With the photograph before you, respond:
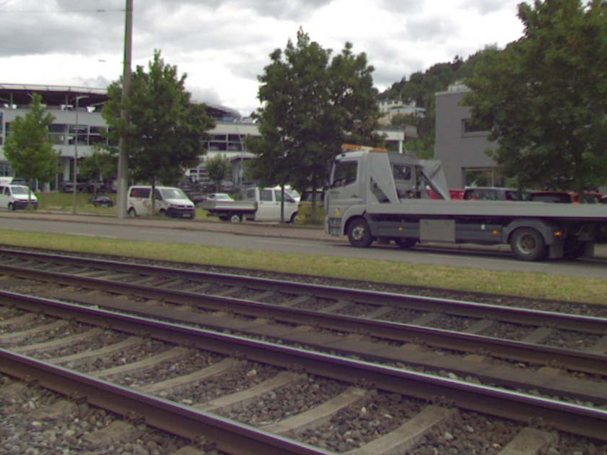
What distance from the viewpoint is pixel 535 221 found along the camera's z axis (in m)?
15.8

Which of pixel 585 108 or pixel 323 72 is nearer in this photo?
pixel 585 108

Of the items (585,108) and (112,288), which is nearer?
(112,288)

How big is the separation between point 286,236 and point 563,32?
11.8m

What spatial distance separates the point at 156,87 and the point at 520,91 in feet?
68.6

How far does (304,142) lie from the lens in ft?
89.2

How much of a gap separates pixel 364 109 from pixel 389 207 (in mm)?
10561

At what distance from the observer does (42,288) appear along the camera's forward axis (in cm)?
1127

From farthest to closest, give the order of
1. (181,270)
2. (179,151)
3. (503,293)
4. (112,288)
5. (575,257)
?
(179,151) → (575,257) → (181,270) → (112,288) → (503,293)

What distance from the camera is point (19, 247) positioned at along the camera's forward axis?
57.2ft

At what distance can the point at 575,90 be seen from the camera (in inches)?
832

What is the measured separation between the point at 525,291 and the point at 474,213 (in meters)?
7.22

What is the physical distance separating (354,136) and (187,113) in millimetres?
11396

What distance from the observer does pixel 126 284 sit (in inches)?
466

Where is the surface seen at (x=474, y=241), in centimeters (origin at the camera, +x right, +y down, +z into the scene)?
(389, 28, 1654)

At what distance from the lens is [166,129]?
1371 inches

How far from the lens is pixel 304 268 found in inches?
486

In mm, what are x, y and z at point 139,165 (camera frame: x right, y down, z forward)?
(-8110, -3021, 35582)

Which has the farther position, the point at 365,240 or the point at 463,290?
the point at 365,240

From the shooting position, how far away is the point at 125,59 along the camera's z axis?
117 feet

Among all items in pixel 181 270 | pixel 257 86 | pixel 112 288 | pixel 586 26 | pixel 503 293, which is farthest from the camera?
pixel 257 86

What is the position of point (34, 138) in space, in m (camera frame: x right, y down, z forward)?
(-17.38, -5.58, 46.06)

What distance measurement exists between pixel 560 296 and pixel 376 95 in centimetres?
2072
